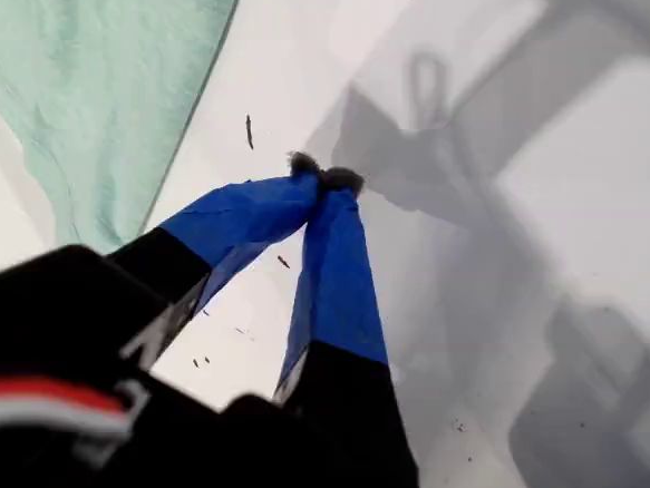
Roughly how much farther back than the surface at column 559, row 378 is the surface at column 221, row 174, in cm?
4.7
From where this photo was taken, how far away is the surface at column 222, row 46, in cm?
16.9
What's the distance to the surface at column 184, row 67 from the camera position, in cm?
18.0
Can you tell how far the surface at column 410, row 249 is from the camera, in cm?
15.9
